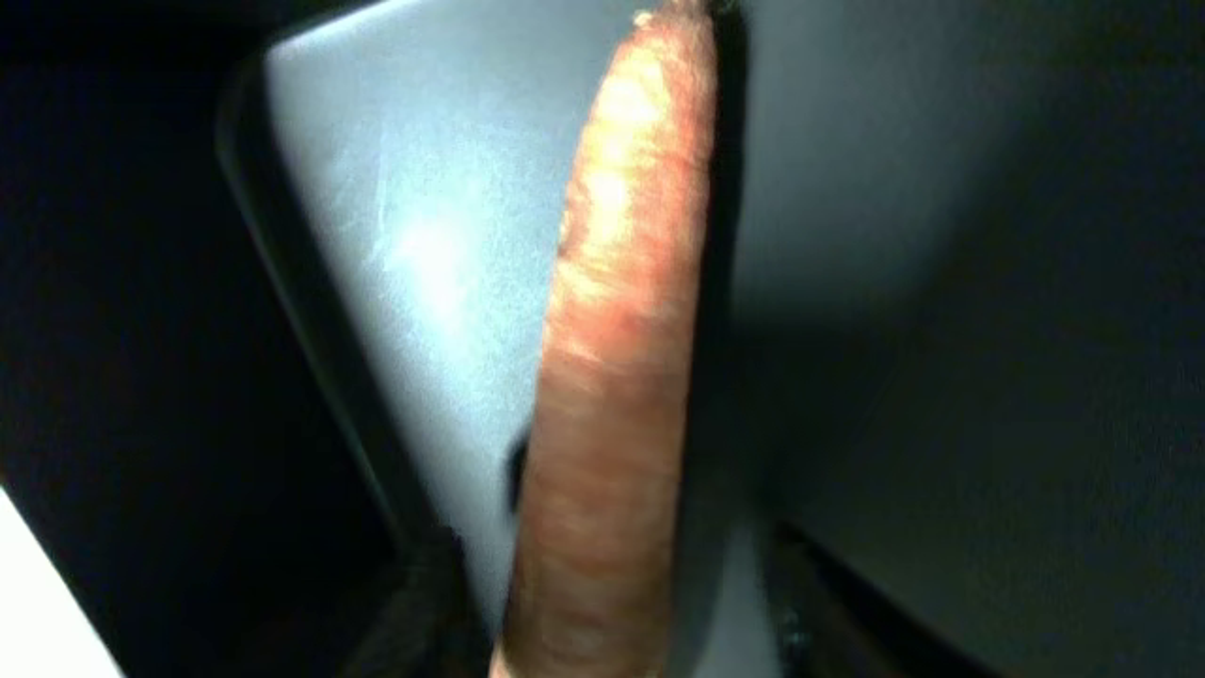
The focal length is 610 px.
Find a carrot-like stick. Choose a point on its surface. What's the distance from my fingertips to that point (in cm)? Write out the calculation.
Where the fingertips would meet: at (600, 557), depth ≈ 9.5 cm
Carrot-like stick: at (588, 609), depth ≈ 7.7 cm
Forward = object depth − fingertip depth = 7.7 − 9.5 = -1.8 cm
Right of the fingertips ≈ -0.1 cm
Down from the fingertips ≈ 0.0 cm
Straight-line distance = √(forward² + right² + down²) = √((-1.8)² + (-0.1)² + 0.0²) = 1.8 cm
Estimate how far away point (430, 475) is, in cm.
10.8
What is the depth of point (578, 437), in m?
0.076
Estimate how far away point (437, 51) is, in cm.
8.5
